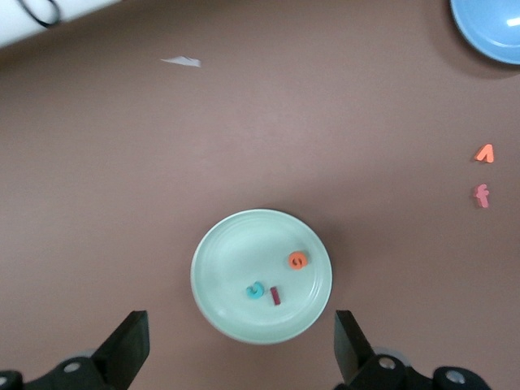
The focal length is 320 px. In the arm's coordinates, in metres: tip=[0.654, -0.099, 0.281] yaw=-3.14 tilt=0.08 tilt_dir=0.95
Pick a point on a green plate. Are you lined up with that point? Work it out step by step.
Green plate: at (246, 249)
Spot straight below the gripper: (263, 214)
Gap right in the image ≈ -0.027 m
Gap up in the image ≈ -0.056 m
Image right, in the arm's axes = (cos(yaw), sin(yaw)) = (cos(-3.14), sin(-3.14)) = (-1.000, -0.002)
Image up, in the arm's axes = (-sin(yaw), cos(yaw)) = (0.002, -1.000)
Move = gap right × image right + gap up × image up = -0.027 × (-1.000, -0.002) + (-0.056) × (0.002, -1.000) = (0.027, 0.056) m
Goal = tip + move = (0.654, -0.099) + (0.027, 0.056) = (0.681, -0.043) m
Distance to move = √(0.027² + 0.056²) = 0.062 m
Lined up (within 0.02 m)? 0.062 ≥ 0.02, so no
